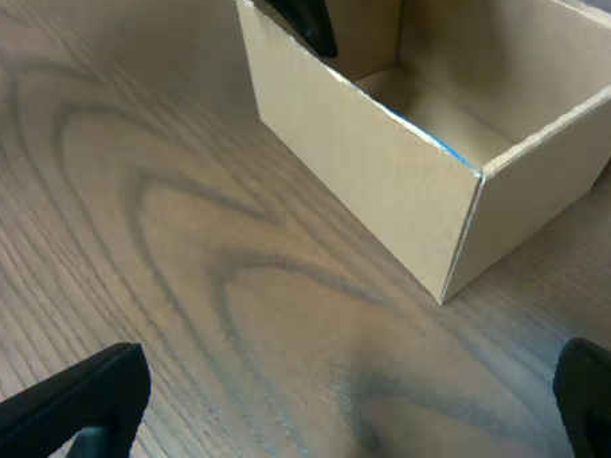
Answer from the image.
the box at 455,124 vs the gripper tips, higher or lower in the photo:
higher
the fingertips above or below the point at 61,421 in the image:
above
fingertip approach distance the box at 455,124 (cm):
24.8
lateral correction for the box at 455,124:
right
